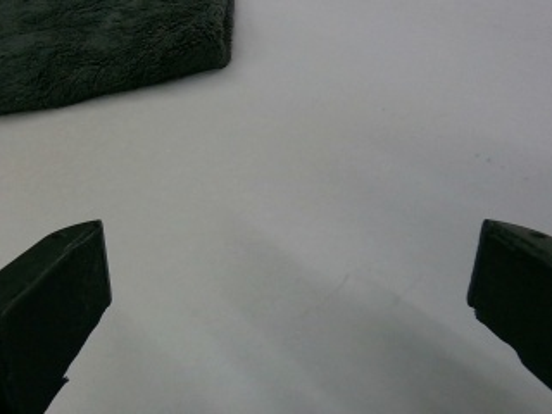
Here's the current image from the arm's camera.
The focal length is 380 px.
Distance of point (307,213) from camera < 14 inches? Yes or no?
Yes
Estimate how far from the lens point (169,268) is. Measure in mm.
151 millimeters
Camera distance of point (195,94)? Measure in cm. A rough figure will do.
21 centimeters
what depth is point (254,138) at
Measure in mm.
186 millimeters
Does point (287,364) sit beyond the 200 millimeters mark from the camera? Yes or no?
No
